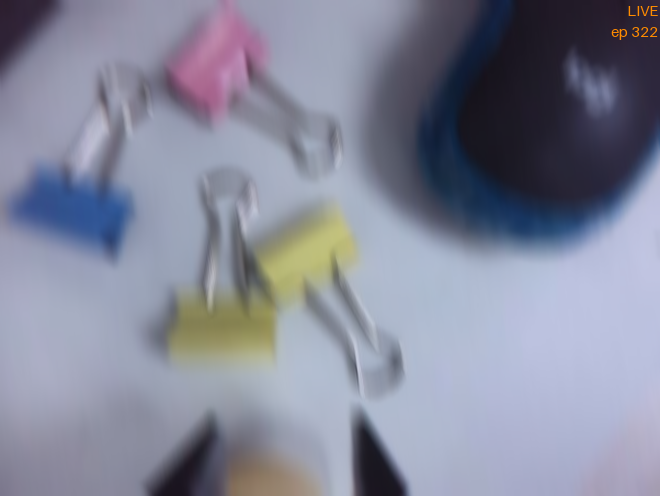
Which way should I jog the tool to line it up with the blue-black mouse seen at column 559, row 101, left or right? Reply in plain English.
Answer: The blue-black mouse seen at column 559, row 101 is positioned to the gripper's right.
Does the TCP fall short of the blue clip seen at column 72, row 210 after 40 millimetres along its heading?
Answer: Yes.
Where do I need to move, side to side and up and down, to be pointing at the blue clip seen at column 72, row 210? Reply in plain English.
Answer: The in-plane displacement between the gripper axis and the blue clip seen at column 72, row 210 amounts to 59 millimetres to the left and 22 millimetres up.
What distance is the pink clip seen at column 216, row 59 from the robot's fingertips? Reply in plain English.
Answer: The Euclidean distance from the gripper fingertips to the pink clip seen at column 216, row 59 is 96 millimetres.
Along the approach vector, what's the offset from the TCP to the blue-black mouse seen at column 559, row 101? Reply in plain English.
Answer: The approach-axis offset between the TCP and the blue-black mouse seen at column 559, row 101 is 45 millimetres.
